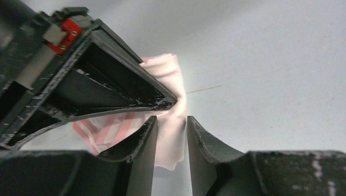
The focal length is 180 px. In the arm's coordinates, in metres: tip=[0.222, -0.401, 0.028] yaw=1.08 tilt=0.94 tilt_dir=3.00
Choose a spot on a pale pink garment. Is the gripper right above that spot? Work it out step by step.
Pale pink garment: pixel (167, 71)
Going straight down, the gripper lands at: (174, 120)
Error right in the image ≈ -0.006 m
Error up in the image ≈ 0.043 m
Image right, in the arm's axes = (cos(yaw), sin(yaw)) = (cos(1.08), sin(1.08)) = (0.471, 0.882)
Image up, in the arm's axes = (-sin(yaw), cos(yaw)) = (-0.882, 0.471)
Move = error right · image right + error up · image up = -0.006 · (0.471, 0.882) + 0.043 · (-0.882, 0.471) = (-0.041, 0.015) m
New position = tip + move = (0.222, -0.401) + (-0.041, 0.015) = (0.181, -0.386) m
Length of the move = √((-0.041)² + 0.015²) = 0.044 m
Lined up (within 0.02 m)? 0.044 ≥ 0.02, so no
